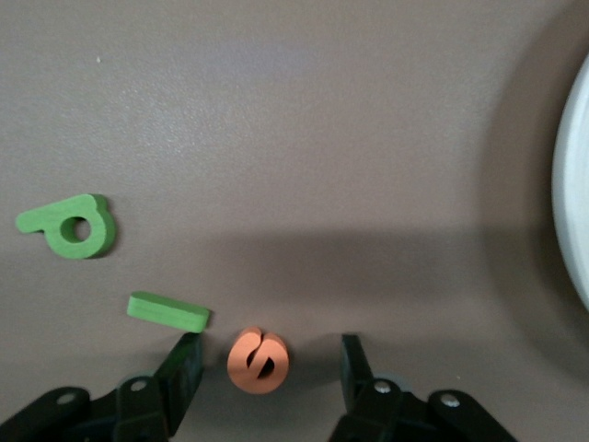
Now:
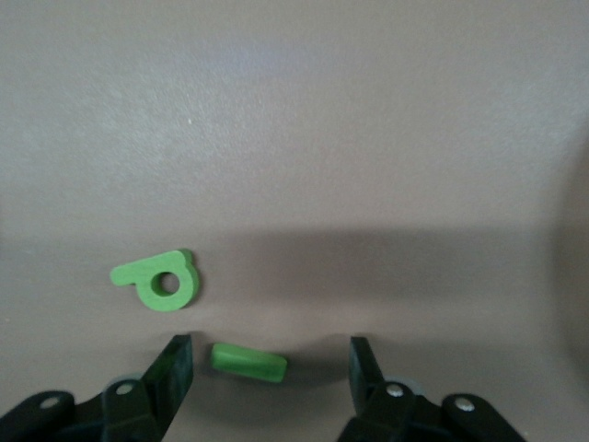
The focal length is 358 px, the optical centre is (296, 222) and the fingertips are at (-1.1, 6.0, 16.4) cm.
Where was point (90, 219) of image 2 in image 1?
out of view
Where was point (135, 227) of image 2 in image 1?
[45, 173]
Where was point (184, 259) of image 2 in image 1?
[95, 202]
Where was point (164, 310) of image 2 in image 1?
[75, 258]
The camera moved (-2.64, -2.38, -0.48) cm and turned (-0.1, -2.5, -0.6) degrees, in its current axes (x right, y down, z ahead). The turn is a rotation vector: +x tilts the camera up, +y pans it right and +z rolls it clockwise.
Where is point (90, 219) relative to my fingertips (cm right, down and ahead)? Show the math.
Same point in image 1: out of view, so can't triangulate
Estimated depth ≈ 15.3 cm
Right of the camera = (x − centre x) × depth ÷ focal length = (90 − 296) × 15.3 ÷ 358 = -8.8 cm
Down from the camera = (y − centre y) × depth ÷ focal length = (219 − 222) × 15.3 ÷ 358 = -0.1 cm
Offset = (right, down, depth) − fingertips = (-8.8, -0.1, 15.3) − (-1.1, 6.0, 16.4) = (-7.7, -6.1, -1.1) cm
Between the fingers? no
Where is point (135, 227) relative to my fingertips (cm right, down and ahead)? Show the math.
Same point in image 1: (45, 173)
Lens distortion: small
Corrected for the turn = (45, 173) rotated by (0.1, 2.5, 0.6) degrees = (68, 171)
Shift in x = 68 − 135 = -67 px
Pixels from centre = 68 − 296 = -228 px
Depth = (focal length × move right − pixels from centre × move ahead) ÷ shift = (358 × (-2.64) − (-228) × (-0.48)) ÷ (-67) = (-945.12 − 109.44) ÷ (-67) = -1054.56 ÷ (-67) = 15.7 cm
Right of the camera = (x − centre x) × depth ÷ focal length = (135 − 296) × 15.7 ÷ 358 = -7.1 cm
Down from the camera = (y − centre y) × depth ÷ focal length = (227 − 222) × 15.7 ÷ 358 = 0.2 cm
Offset = (right, down, depth) − fingertips = (-7.1, 0.2, 15.7) − (-1.1, 6.0, 16.4) = (-6.0, -5.8, -0.7) cm
Between the fingers? no
